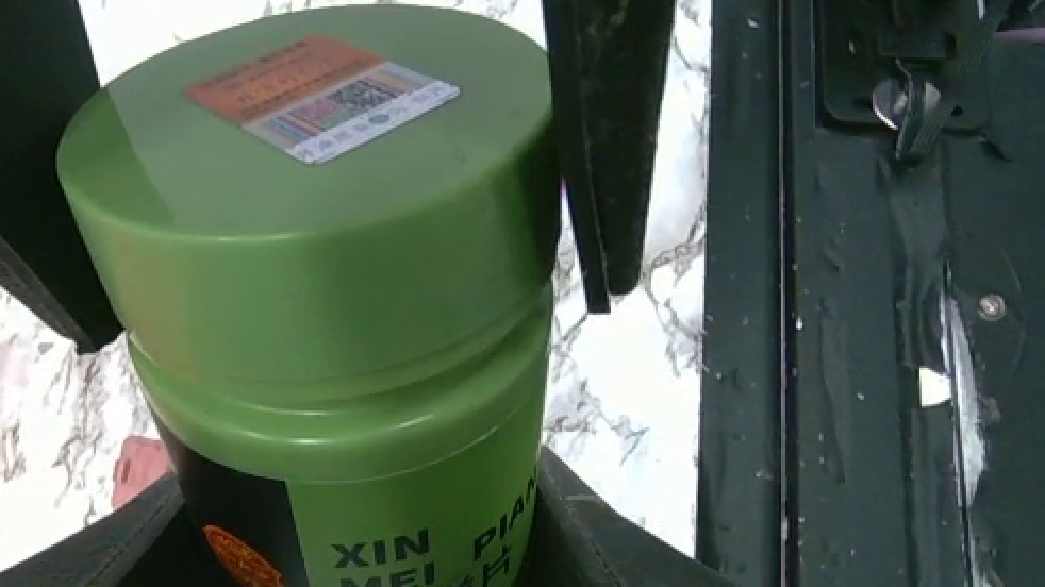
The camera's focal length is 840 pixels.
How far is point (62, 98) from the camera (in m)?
0.088
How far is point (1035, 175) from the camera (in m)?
0.354
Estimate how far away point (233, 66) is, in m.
0.089
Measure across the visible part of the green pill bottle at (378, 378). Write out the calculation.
Real size: about 4.5 cm
Opposite edges: (171, 456), (550, 314)
Size in the image = sqrt((550 - 171)^2 + (456 - 314)^2) = 405 px
